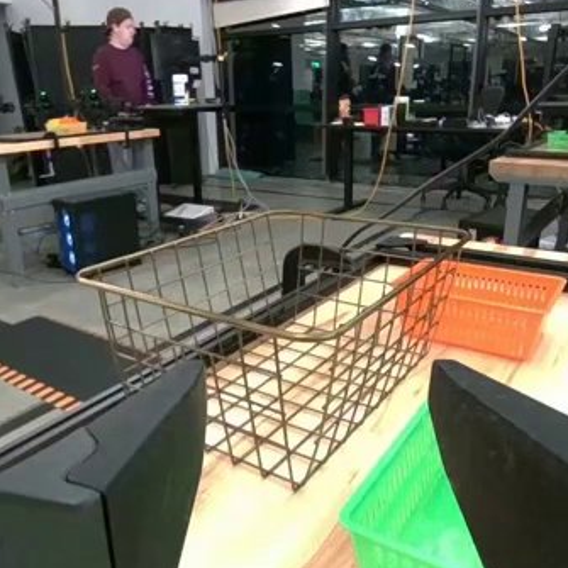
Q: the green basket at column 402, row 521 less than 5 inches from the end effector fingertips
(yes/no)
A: no
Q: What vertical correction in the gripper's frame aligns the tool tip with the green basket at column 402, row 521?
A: down by 6.9 inches
